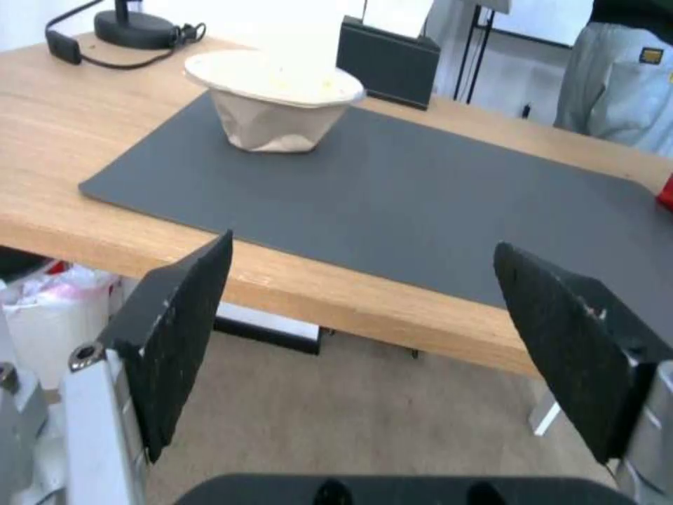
- Check the length of the black tissue box seen at (393, 65). (in millimeters)
- 189 millimetres
- For my depth test, please say which of the black tissue box seen at (393, 65) and the bowl seen at (277, 106) is the farther object.
- The black tissue box
- Could you work out the distance between the black tissue box seen at (393, 65) and the bowl seen at (277, 106)? (in millimeters)
- 376 millimetres
